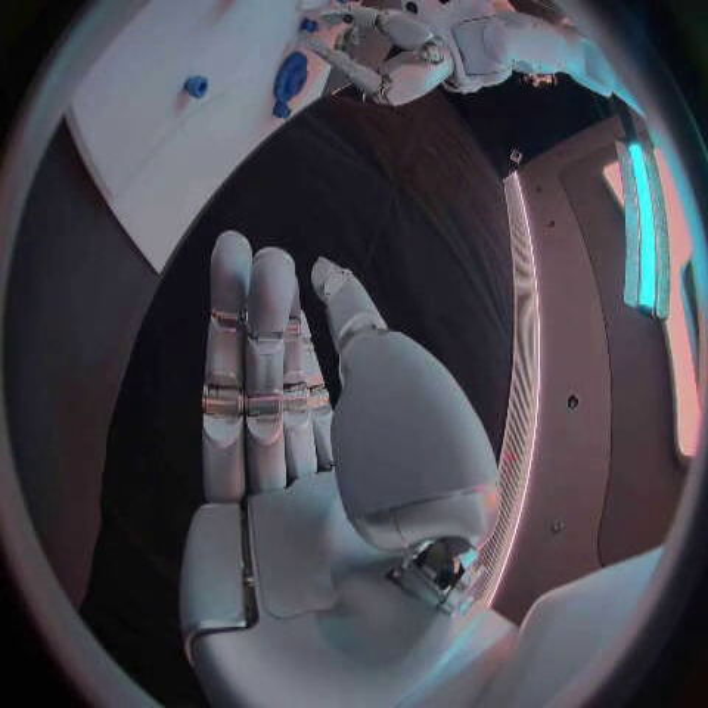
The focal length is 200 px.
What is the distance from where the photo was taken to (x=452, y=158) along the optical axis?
1.086 meters

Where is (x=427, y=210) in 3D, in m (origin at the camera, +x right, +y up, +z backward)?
(0.398, 0.586, -0.872)

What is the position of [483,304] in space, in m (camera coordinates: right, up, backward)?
(0.880, 0.254, -1.118)

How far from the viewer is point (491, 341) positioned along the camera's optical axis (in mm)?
1162

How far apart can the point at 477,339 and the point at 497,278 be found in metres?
0.647

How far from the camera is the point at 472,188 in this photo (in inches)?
47.43

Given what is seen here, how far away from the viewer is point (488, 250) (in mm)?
1243

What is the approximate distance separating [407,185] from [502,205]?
5.735 feet

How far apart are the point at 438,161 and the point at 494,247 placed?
2.555 feet

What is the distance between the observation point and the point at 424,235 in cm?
84.8

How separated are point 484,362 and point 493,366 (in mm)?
154

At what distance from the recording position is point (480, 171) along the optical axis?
1355mm

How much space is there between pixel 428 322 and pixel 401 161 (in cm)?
67.3

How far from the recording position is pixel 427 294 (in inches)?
32.97

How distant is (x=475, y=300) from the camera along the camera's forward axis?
107.1 cm

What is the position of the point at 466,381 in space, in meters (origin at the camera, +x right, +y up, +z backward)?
(0.647, -0.126, -0.977)

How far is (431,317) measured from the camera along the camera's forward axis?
846mm
